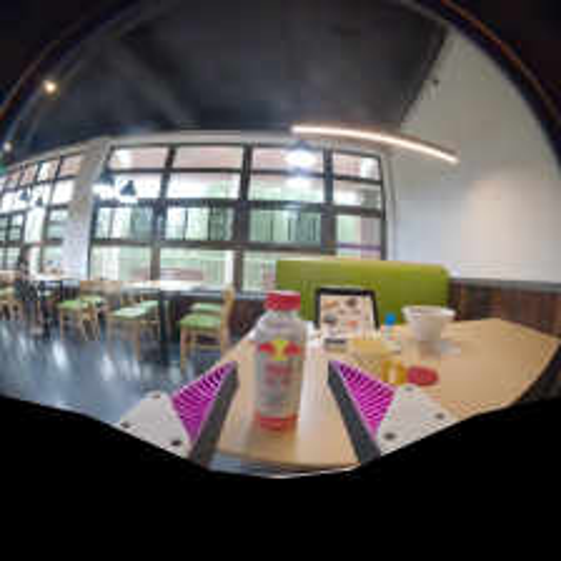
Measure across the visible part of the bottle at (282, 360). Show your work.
Physical span: about 6.1 cm
Edges: (254, 360), (304, 360)
Apparent span = 304 - 254 = 50 px
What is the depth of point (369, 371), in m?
0.33
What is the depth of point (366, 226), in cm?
327.2
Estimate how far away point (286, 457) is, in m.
0.20
